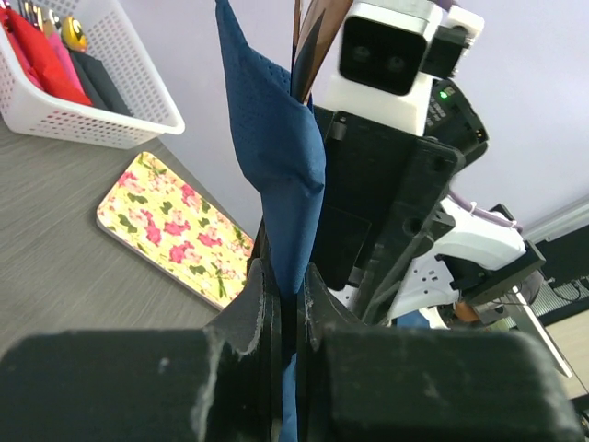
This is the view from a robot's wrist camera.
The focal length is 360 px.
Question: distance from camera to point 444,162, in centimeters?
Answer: In this image, the depth of point 444,162 is roughly 17.4 centimeters.

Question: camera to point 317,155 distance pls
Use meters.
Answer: The distance from the camera to point 317,155 is 0.102 meters.

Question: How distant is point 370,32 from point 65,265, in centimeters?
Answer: The distance separating point 65,265 and point 370,32 is roughly 42.9 centimeters.

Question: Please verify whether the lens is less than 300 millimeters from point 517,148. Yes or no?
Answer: no

